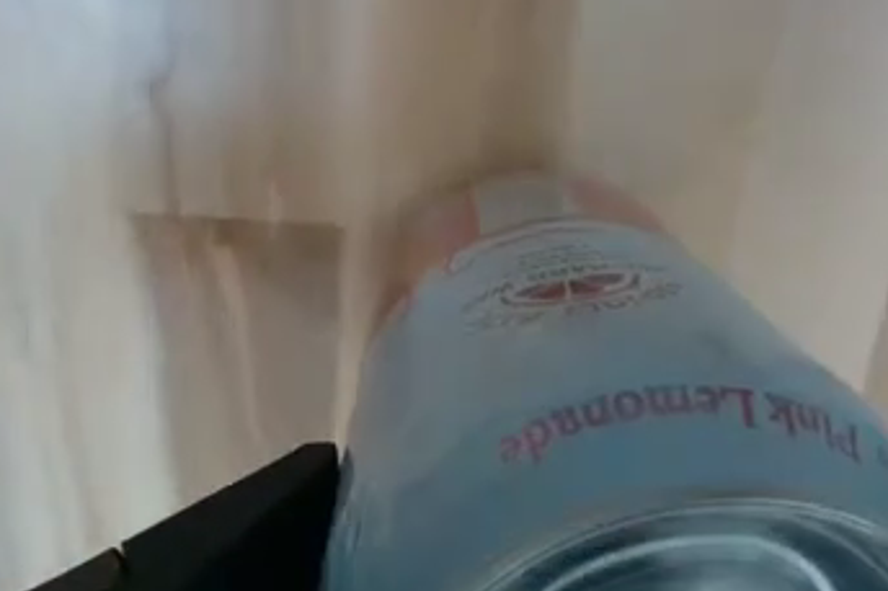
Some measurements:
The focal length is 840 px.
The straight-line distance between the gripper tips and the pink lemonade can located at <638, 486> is 4.1 cm.
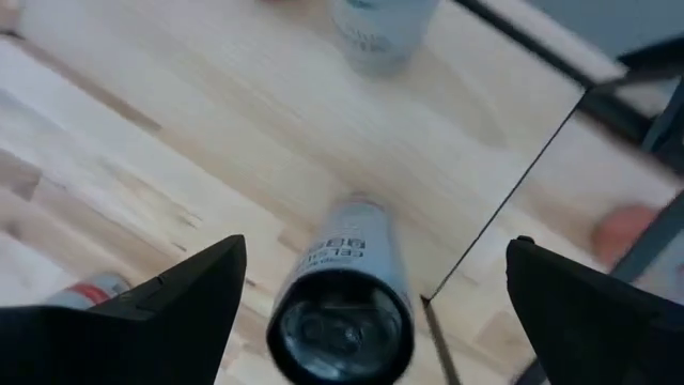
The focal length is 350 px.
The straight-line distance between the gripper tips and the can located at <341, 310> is 2.9 cm.
